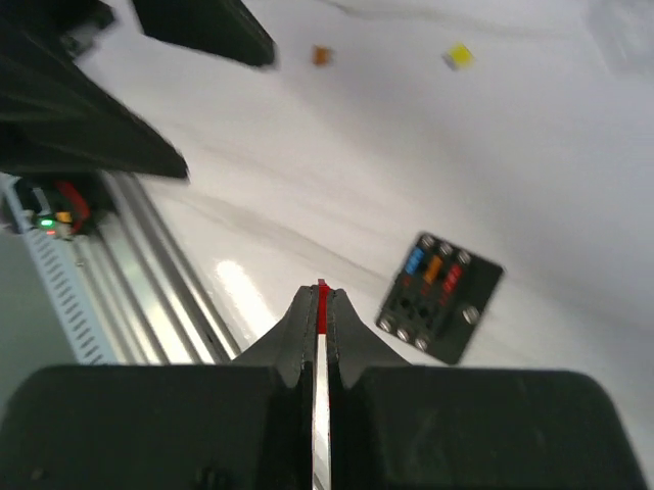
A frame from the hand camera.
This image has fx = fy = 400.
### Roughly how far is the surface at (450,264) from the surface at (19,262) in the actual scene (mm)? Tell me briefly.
It comes to 480 millimeters.

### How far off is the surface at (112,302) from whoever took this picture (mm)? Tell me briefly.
I'd estimate 409 millimeters.

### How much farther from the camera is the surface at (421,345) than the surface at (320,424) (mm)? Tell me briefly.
It's 214 millimeters farther away.

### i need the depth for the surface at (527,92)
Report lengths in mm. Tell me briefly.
Depth: 324 millimeters.

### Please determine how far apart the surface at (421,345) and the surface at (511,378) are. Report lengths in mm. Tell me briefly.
Roughly 284 millimeters in a straight line.

